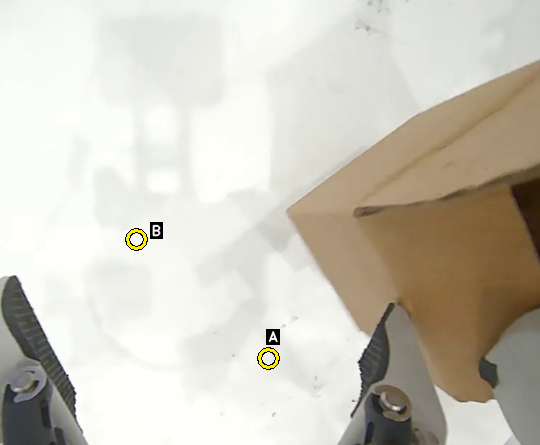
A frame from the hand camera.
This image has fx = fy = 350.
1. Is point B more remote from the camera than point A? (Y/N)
N.
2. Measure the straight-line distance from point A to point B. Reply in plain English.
I get 12.7 centimeters.
